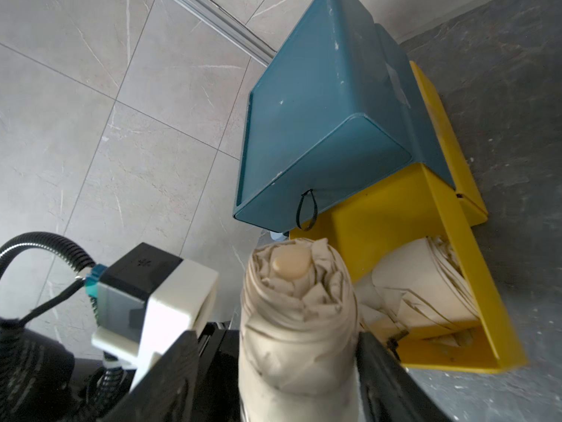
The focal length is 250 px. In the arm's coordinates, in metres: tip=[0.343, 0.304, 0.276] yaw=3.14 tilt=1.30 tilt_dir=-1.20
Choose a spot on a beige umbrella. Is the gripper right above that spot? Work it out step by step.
Beige umbrella: at (295, 323)
Going straight down, the gripper lands at: (293, 344)
Error right in the picture ~ 0.013 m
Error up in the picture ~ 0.003 m
Picture right, in the arm's axes = (cos(yaw), sin(yaw)) = (cos(3.14), sin(3.14)) = (-1.000, 0.002)
Picture up, in the arm's axes = (-sin(yaw), cos(yaw)) = (-0.002, -1.000)
Move = error right * picture right + error up * picture up = 0.013 * (-1.000, 0.002) + 0.003 * (-0.002, -1.000) = (-0.013, -0.003) m
Target = tip + move = (0.343, 0.304) + (-0.013, -0.003) = (0.330, 0.301) m
Distance to move = sqrt((-0.013)**2 + (-0.003)**2) = 0.013 m
Lined up (within 0.02 m)? 0.013 < 0.02, so yes
